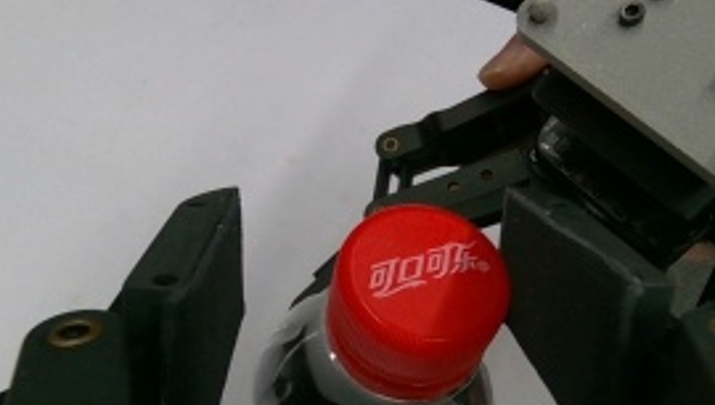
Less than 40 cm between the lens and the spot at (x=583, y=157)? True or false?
True

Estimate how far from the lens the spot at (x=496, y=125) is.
17.6 cm

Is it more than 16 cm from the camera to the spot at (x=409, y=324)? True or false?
False

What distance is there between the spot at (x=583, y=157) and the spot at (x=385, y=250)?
7.7 cm

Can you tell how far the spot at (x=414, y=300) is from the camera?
10.6 cm

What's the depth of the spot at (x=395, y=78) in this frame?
43.1 cm

